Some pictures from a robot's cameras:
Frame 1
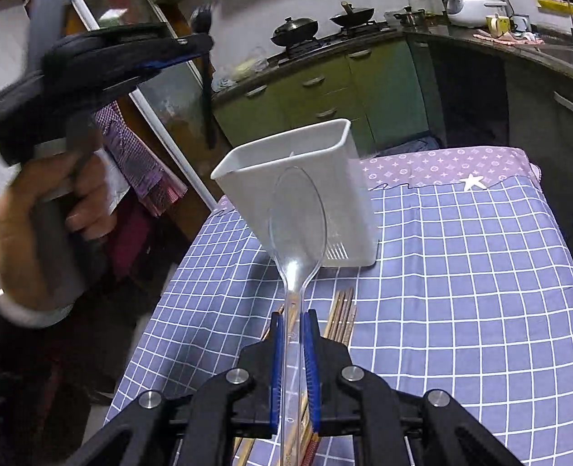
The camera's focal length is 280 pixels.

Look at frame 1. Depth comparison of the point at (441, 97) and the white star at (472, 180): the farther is the point at (441, 97).
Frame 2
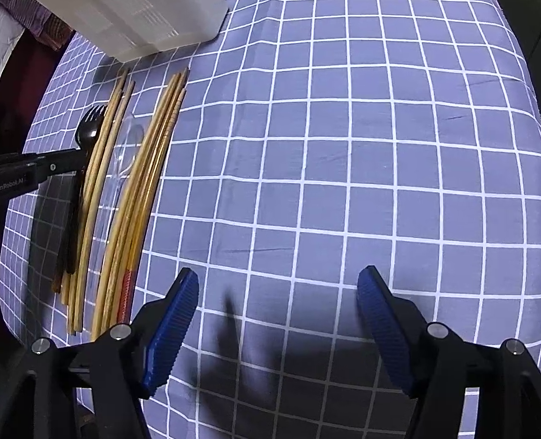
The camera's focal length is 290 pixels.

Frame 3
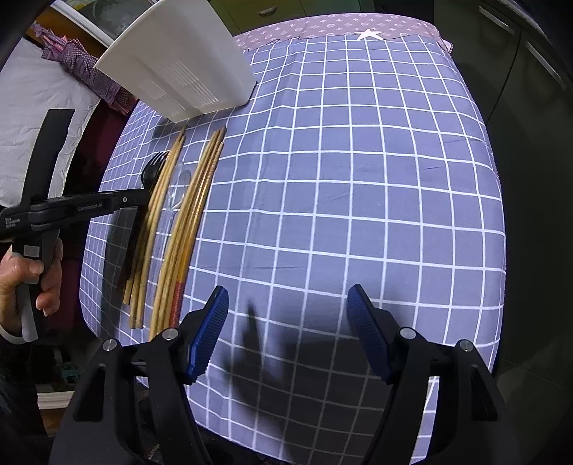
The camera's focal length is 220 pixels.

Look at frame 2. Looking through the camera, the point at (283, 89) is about 18.0 cm away.
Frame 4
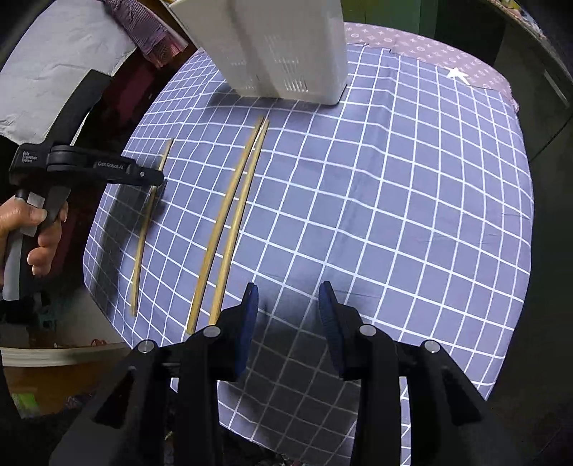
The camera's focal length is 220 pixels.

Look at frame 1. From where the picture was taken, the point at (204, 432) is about 5.4 cm away.
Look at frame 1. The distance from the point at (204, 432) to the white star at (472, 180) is 41.7 cm.
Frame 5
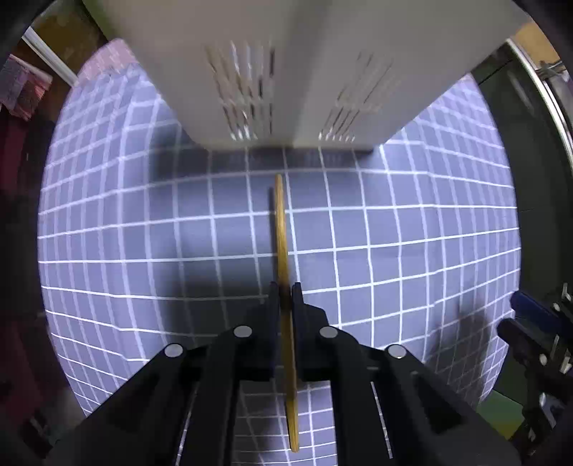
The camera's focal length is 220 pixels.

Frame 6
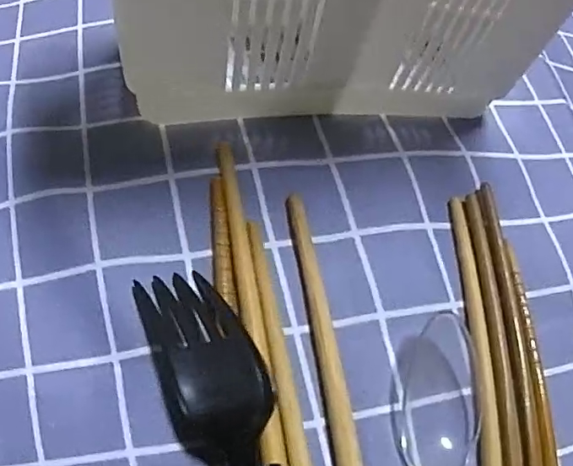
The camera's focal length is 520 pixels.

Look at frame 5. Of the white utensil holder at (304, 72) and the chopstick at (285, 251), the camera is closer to the white utensil holder.
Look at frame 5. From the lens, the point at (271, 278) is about 13.7 cm away.
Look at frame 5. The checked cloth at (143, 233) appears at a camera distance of 13.3 cm.
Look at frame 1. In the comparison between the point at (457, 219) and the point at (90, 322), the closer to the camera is the point at (457, 219).
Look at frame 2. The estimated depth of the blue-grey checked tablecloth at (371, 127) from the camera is 15.6 cm.
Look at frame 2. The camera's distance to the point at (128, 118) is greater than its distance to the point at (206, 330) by 6.1 cm.
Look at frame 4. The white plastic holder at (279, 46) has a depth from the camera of 13.6 cm.
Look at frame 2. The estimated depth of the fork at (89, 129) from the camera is 23.5 cm.
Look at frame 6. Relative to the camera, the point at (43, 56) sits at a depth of 18.6 cm.
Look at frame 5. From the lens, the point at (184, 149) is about 13.7 cm away.
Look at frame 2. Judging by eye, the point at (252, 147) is 17.9 cm from the camera.
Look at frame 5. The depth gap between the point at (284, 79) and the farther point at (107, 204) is 6.1 cm.
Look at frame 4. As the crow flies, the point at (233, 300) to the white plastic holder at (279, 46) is 22.5 cm.
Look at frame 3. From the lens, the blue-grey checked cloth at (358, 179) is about 15.4 cm away.
